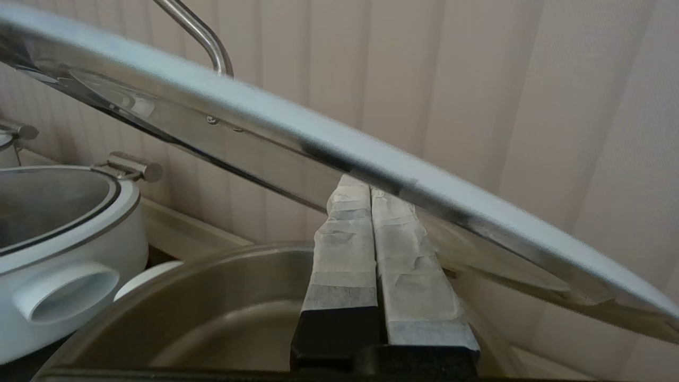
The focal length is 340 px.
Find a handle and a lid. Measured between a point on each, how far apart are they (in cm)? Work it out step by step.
Handle: at (67, 289), depth ~ 34.6 cm
Lid: at (53, 198), depth ~ 52.3 cm
Gap across the image ~ 18.9 cm
Depth gap = 52.3 - 34.6 = 17.7 cm
Total distance = sqrt(gap across the image**2 + depth gap**2) = sqrt(18.9**2 + 17.7**2) = 25.9 cm
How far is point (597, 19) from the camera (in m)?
0.26
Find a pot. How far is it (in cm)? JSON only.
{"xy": [208, 317], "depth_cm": 34.5}
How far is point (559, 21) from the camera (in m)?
0.27
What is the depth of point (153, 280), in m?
0.31
